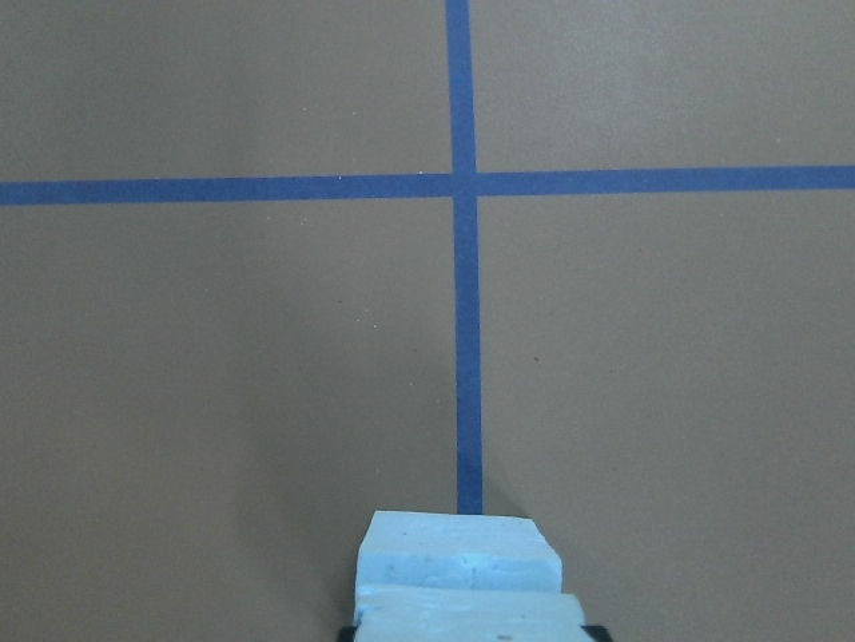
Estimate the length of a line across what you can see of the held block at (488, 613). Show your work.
True size: about 6.0 cm
Endpoints: (357, 613), (581, 613)
Apparent size = 581 - 357 = 224 px
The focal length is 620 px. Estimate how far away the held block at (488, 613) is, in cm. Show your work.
Distance = focal length * true size / apparent size = 620 * 6.0 / 224 = 16.6 cm
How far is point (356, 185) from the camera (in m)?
0.261
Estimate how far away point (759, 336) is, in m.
0.253
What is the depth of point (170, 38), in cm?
26.8
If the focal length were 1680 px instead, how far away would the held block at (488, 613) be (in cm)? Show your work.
Distance = focal length * true size / apparent size = 1680 * 6.0 / 224 = 45.0 cm
